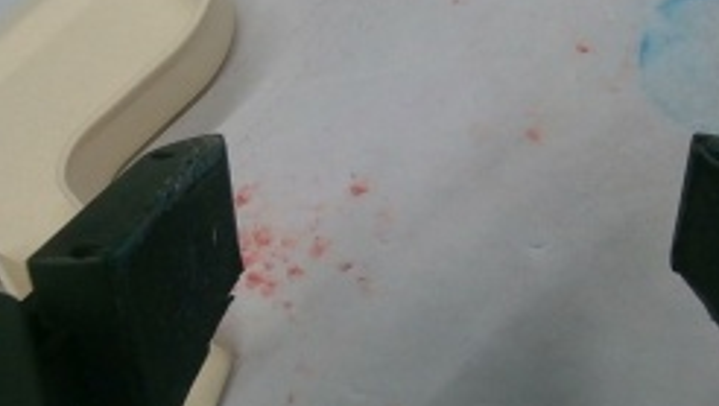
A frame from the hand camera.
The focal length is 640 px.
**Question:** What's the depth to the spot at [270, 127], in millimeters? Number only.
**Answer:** 182

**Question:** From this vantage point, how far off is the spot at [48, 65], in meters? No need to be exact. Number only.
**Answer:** 0.23

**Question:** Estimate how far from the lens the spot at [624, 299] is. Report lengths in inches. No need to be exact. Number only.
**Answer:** 5

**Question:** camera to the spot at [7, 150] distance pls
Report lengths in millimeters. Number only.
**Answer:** 211

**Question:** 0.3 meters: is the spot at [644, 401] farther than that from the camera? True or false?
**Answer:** False.

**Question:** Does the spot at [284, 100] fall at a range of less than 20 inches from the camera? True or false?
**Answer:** True.

